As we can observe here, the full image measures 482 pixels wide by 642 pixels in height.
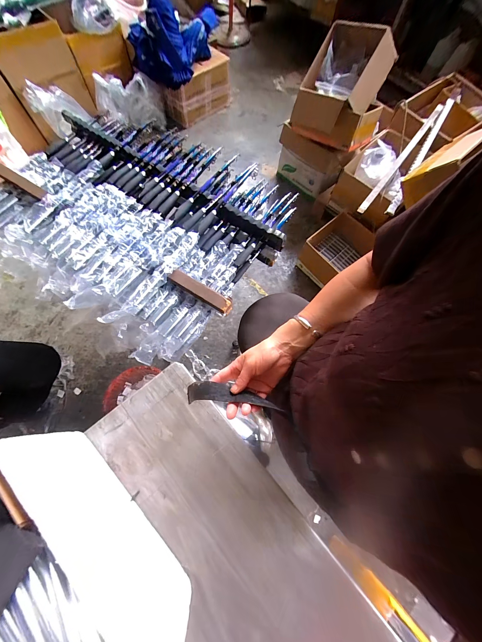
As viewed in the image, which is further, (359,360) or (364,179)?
(364,179)

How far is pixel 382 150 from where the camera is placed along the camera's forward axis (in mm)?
1312

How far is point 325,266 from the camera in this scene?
1.458m

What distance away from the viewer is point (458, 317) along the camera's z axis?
0.550 feet

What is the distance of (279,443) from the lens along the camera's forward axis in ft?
1.349

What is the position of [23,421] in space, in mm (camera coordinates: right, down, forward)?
(-967, 447, 1072)

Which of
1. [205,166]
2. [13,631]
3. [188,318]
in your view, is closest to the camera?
[13,631]

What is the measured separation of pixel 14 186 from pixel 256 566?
1221 mm

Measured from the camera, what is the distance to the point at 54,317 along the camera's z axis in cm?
133.2

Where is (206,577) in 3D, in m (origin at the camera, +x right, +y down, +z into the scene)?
(-0.057, 0.422, 0.396)

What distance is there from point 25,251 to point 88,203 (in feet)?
0.731

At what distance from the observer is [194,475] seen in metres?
0.453

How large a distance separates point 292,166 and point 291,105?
0.884 metres

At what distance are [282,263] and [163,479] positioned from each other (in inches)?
53.51

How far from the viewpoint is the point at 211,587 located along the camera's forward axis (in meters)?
0.392

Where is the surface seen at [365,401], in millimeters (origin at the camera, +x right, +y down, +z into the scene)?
(103, 66, 199)

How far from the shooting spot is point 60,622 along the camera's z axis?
24.4cm

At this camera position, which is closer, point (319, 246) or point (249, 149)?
point (319, 246)

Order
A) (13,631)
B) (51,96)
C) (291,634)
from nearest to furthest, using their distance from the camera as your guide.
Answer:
(13,631), (291,634), (51,96)

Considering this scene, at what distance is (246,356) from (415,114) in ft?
6.174

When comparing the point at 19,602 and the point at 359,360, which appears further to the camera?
the point at 19,602

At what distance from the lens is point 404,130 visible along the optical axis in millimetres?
1370

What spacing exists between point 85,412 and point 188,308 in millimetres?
940
